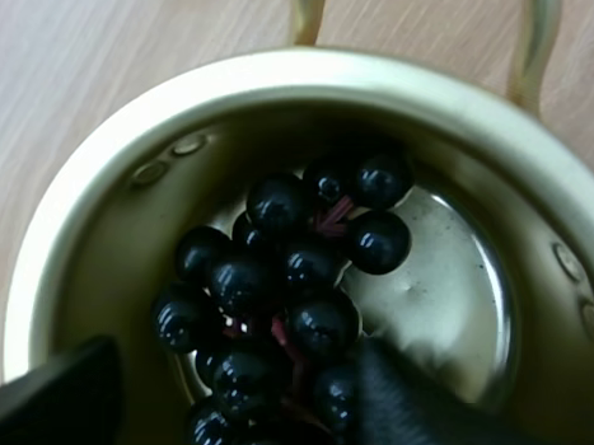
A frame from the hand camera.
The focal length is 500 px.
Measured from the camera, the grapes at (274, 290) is 14.4cm away.
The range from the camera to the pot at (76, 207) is 12.3cm.
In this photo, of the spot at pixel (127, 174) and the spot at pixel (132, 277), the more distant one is the spot at pixel (132, 277).
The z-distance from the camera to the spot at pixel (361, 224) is 14.8cm.
